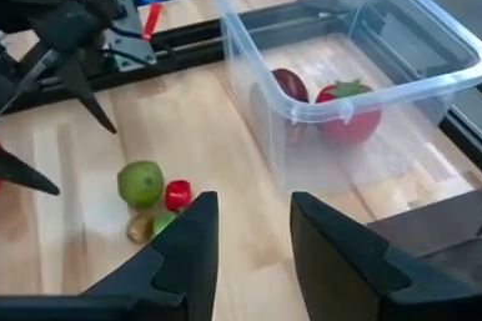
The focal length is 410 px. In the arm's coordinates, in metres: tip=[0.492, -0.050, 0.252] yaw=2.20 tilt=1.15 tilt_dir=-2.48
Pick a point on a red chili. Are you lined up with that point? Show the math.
Red chili: at (179, 189)
Where the gripper would land if it went straight down: below the picture
Gap right in the picture ≈ -0.068 m
Gap up in the picture ≈ 0.185 m
Picture right, in the arm's axes = (cos(yaw), sin(yaw)) = (cos(2.20), sin(2.20)) = (-0.589, 0.808)
Picture up, in the arm's axes = (-sin(yaw), cos(yaw)) = (-0.808, -0.589)
Move = gap right × picture right + gap up × picture up = -0.068 × (-0.589, 0.808) + 0.185 × (-0.808, -0.589) = (-0.109, -0.164) m
New position = tip + move = (0.492, -0.050) + (-0.109, -0.164) = (0.383, -0.214) m
Distance to move = √((-0.109)² + (-0.164)²) = 0.197 m
Lined up (within 0.02 m)? 0.197 ≥ 0.02, so no
